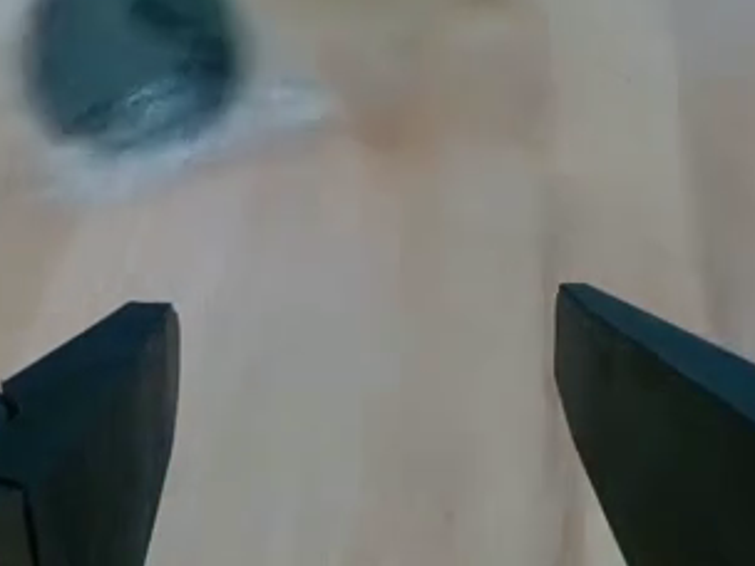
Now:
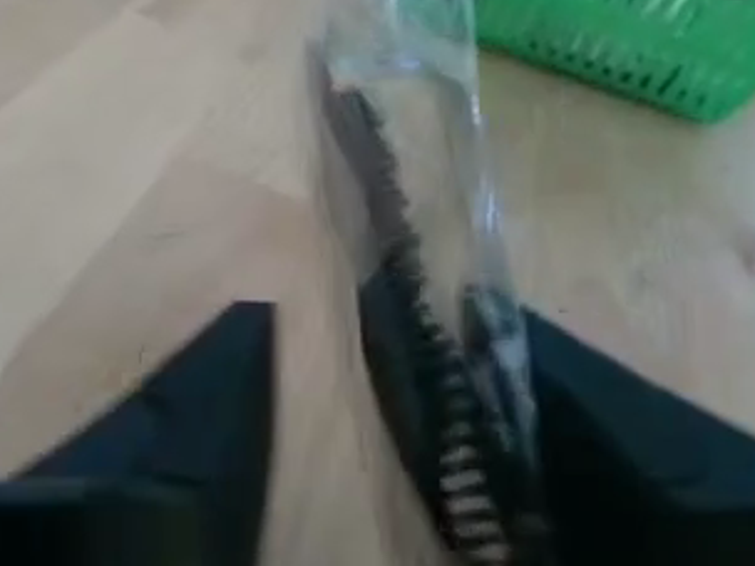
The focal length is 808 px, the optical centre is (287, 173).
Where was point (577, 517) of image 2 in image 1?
on the gripper
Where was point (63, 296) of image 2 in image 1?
out of view
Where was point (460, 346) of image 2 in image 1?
moved
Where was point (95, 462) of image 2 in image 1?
on the gripper
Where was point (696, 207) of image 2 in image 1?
out of view
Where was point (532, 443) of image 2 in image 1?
on the gripper
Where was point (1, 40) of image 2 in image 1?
out of view
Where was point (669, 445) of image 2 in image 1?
on the gripper
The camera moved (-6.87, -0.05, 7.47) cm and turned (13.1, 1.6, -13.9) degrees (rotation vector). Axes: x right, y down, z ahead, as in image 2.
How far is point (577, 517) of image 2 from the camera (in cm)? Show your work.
Same point in image 1: it moves with the camera, so can't triangulate
Depth ≈ 7.2 cm
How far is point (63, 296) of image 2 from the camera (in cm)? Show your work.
Same point in image 1: out of view, so can't triangulate
Depth ≈ 17.1 cm
